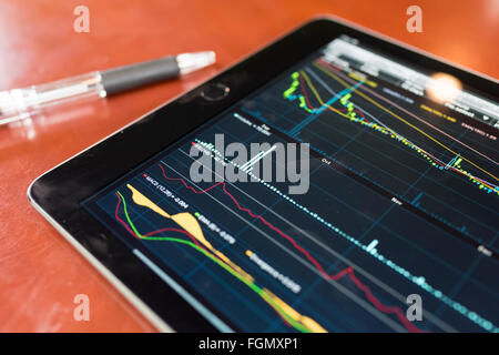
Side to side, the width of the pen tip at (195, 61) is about 7 mm.
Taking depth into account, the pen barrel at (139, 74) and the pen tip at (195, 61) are 25 mm apart.
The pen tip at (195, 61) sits 314 mm from the camera.
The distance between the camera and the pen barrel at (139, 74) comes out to 305 mm.
